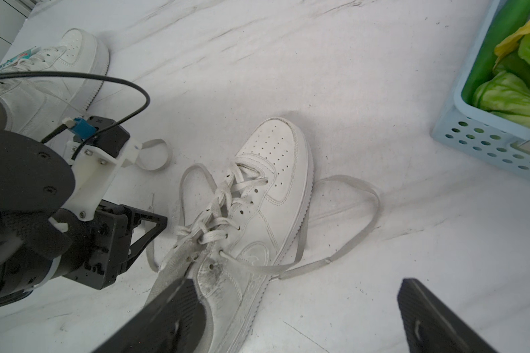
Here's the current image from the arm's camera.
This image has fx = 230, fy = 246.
| the pale blue perforated plastic basket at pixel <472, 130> position wrt fingertips | 17.8 centimeters right; 1.2 centimeters up; 15.8 centimeters forward |
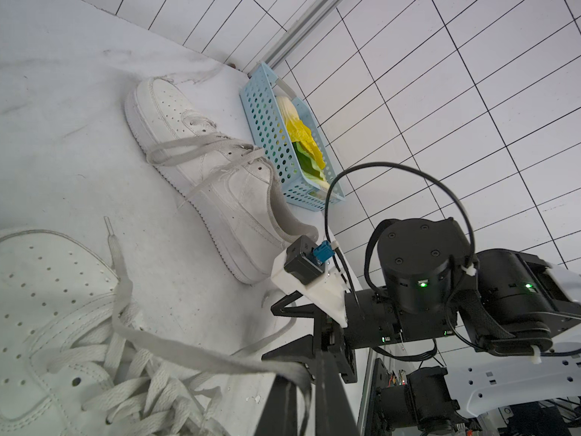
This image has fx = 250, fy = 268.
| the shoe at pixel <220, 171> position wrt fingertips | 7.9 centimeters left; 1.2 centimeters up; 21.4 centimeters forward |
